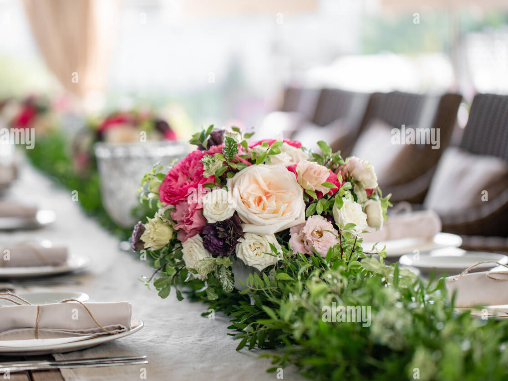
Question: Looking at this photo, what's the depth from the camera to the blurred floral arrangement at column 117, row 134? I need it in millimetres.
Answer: 2422 mm

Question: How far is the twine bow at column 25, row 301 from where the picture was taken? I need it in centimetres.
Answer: 125.7 cm

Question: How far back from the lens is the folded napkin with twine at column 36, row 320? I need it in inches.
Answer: 46.8 in

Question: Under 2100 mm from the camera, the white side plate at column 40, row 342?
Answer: Yes

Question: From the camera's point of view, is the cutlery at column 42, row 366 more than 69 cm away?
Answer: Yes

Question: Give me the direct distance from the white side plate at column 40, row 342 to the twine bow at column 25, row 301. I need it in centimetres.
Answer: 10.3 cm

